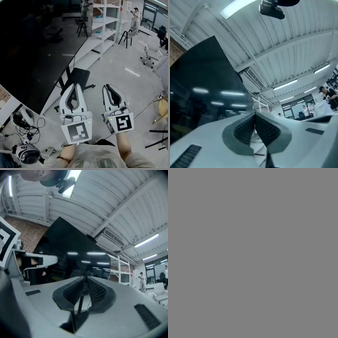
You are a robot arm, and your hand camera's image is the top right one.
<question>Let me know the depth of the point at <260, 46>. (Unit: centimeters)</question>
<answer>The point at <260, 46> sits about 137.7 cm away.</answer>
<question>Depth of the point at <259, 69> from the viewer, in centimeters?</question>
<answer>It's roughly 208.6 cm from the lens.</answer>
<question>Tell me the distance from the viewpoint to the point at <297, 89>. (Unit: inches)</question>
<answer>It's 152.5 in away.</answer>
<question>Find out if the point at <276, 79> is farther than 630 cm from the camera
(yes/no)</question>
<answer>no</answer>
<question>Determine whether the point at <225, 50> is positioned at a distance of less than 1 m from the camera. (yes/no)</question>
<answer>no</answer>
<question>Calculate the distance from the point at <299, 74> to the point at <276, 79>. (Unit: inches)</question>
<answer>~49.3 in</answer>
